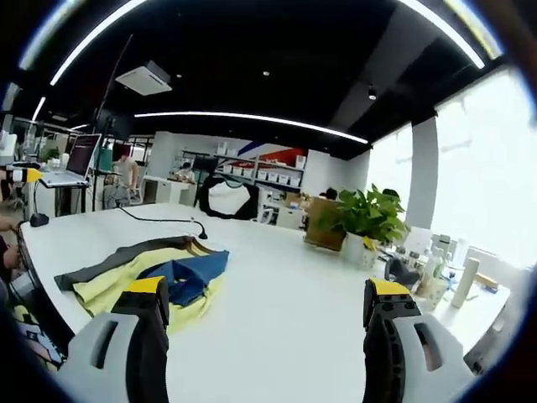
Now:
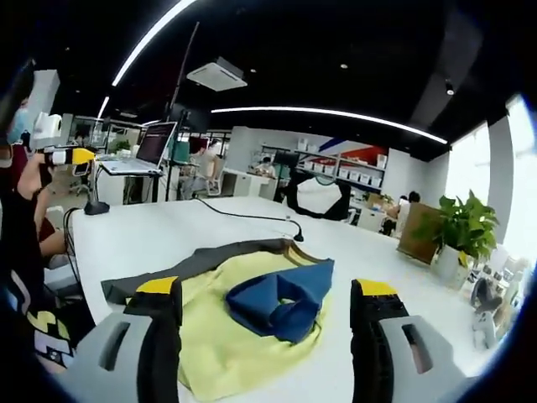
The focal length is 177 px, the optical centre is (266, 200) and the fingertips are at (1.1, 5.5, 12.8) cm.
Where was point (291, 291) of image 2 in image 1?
[184, 272]
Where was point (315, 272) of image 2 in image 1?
[208, 260]
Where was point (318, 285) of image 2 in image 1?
[210, 269]
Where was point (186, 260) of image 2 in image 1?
[111, 256]
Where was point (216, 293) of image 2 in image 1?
[131, 276]
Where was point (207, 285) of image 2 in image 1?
[125, 272]
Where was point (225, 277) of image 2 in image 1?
[138, 266]
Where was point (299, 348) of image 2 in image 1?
[188, 310]
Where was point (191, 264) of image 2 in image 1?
[114, 259]
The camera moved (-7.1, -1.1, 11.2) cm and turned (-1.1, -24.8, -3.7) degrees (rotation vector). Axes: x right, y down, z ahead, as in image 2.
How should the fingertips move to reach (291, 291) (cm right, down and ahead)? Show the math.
In image 1: (184, 272)
Lens distortion: large, but it has little effect on this depth
Corrected for the turn = (184, 272) rotated by (1.1, 24.8, 3.7) degrees = (262, 259)
Shift in y = 259 - 291 = -32 px
Pixels from centre = 259 - 200 = 59 px
Depth = (focal length * move down - pixels from centre * move ahead) / shift = (177 * (-1.1) - 59 * 11.2) / (-32) = (-194.7 - 660.8) / (-32) = -855.5 / (-32) = 26.7 cm
Right of the camera: about 4.1 cm
Down from the camera: about 15.2 cm
From the fingertips = (right, down, depth) - fingertips = (4.1, 15.2, 26.7) - (1.1, 5.5, 12.8) = (3.0, 9.7, 13.9) cm
Is that point where the fingertips would close? no
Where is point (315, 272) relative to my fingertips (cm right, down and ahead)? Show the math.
In image 1: (208, 260)
Lens distortion: too large to triangulate
Depth by eye: about 35.1 cm
Right of the camera: about 10.4 cm
Down from the camera: about 15.5 cm
From the fingertips = (right, down, depth) - fingertips = (10.4, 15.5, 35.1) - (1.1, 5.5, 12.8) = (9.3, 10.0, 22.3) cm
Is that point where the fingertips would close? no
